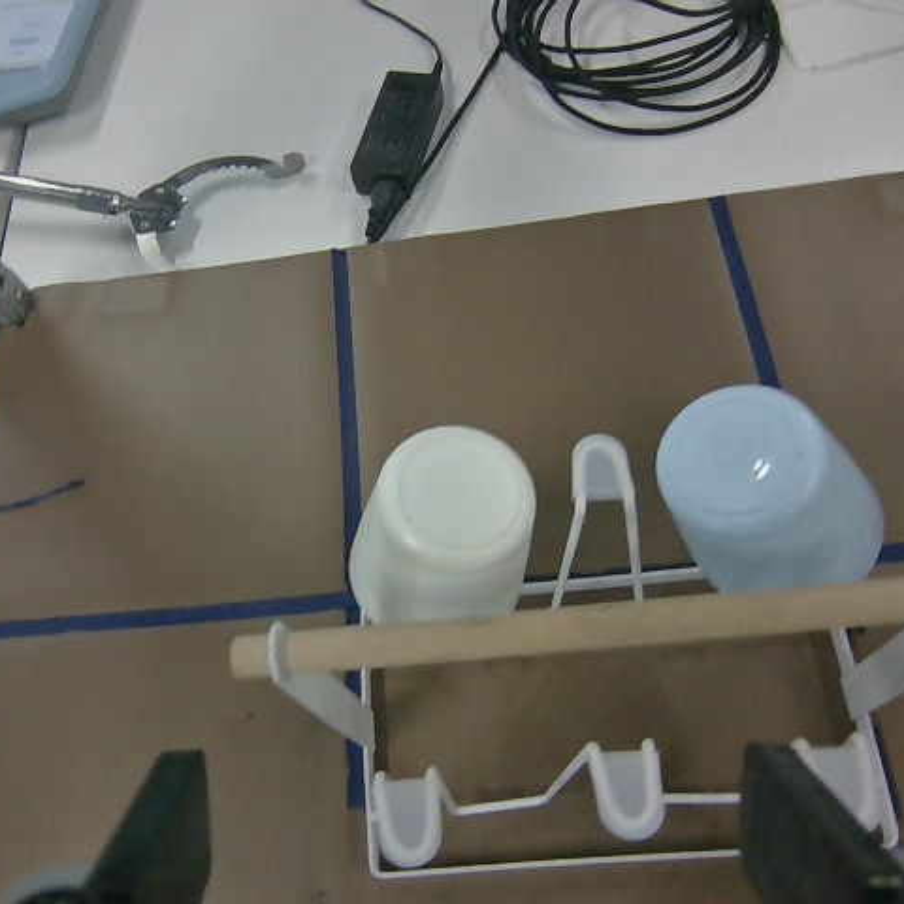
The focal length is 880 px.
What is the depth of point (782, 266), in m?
0.51
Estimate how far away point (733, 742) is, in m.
0.41
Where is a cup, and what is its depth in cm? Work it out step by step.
Location: (771, 503)
Opposite edges: (681, 535), (848, 455)
Apparent span = sqrt((848 - 681)**2 + (535 - 455)**2) = 185 px
Real span ~ 6.4 cm
Depth = focal length * real span / apparent span = 880 * 6.4 / 185 = 30.4 cm
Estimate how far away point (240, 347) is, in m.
0.55
